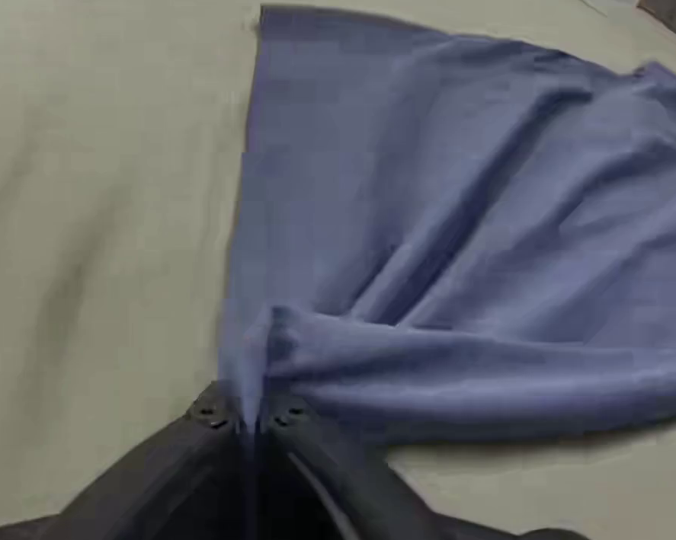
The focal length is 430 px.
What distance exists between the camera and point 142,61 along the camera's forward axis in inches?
11.77

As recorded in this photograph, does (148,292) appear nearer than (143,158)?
Yes

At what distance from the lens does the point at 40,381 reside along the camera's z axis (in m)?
0.138

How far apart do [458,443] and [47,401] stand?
15.7 centimetres

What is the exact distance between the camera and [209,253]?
7.16 inches

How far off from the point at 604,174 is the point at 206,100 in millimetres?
279

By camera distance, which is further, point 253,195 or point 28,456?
point 253,195

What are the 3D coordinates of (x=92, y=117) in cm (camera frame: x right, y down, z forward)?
(-16.1, -10.0, 24.2)

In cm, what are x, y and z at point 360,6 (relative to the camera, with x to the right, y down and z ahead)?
(4.0, -30.8, 45.2)

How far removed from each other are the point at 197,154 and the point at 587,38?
657 millimetres

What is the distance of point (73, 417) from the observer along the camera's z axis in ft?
0.442

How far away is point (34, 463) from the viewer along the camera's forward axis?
120 mm

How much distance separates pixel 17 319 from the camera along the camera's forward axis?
14.9cm

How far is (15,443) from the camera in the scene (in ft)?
0.398

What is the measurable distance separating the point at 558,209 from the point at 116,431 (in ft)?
0.801

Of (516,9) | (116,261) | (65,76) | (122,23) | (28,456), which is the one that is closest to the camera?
(28,456)

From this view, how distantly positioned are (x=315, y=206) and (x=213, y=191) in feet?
0.177

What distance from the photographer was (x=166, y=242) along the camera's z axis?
0.186 m

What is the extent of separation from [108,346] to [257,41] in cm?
30.0

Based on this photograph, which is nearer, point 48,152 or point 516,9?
point 48,152

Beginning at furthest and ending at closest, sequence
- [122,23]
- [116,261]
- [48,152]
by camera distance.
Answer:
[122,23], [48,152], [116,261]

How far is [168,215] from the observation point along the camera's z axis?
0.653 ft

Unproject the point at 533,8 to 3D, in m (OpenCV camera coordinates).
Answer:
(0.355, -0.415, 0.606)
